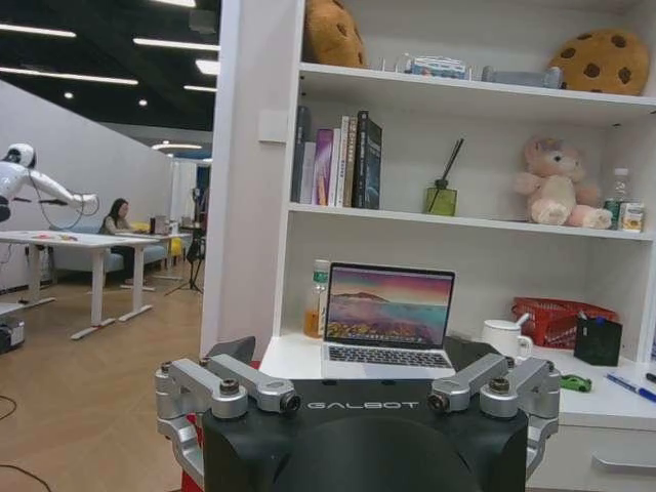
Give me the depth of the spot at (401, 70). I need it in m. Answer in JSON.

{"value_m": 1.10}

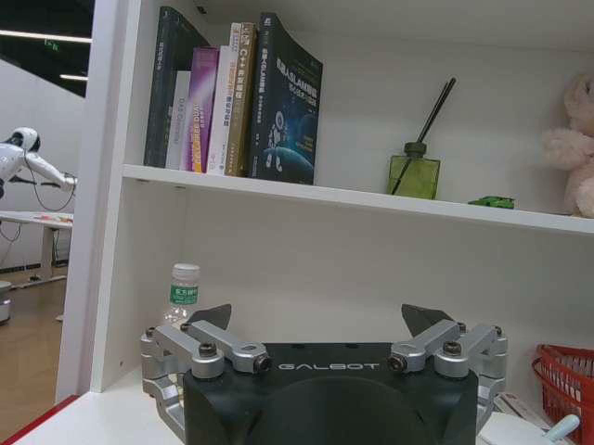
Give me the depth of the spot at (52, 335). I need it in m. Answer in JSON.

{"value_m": 2.42}

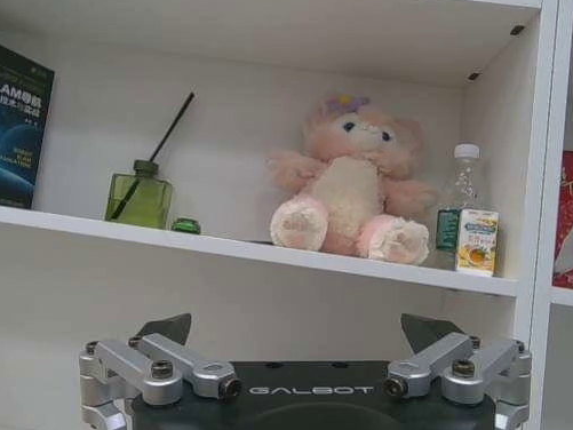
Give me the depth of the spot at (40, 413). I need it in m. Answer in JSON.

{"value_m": 0.70}

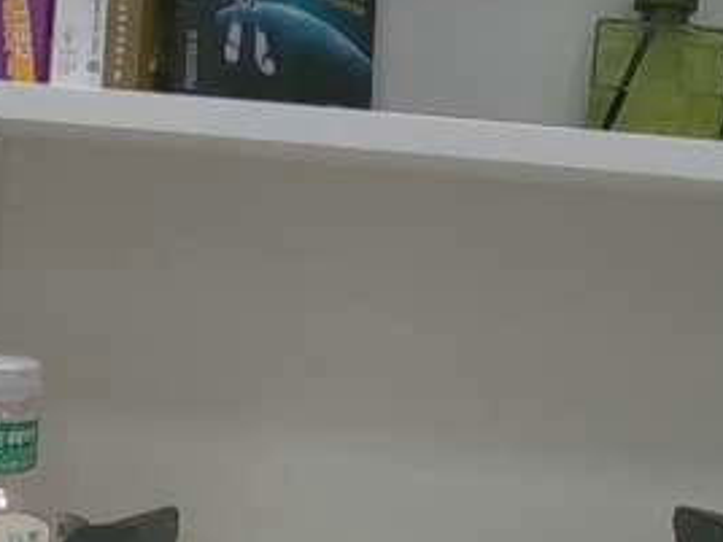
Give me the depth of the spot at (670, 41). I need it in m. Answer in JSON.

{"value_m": 0.65}

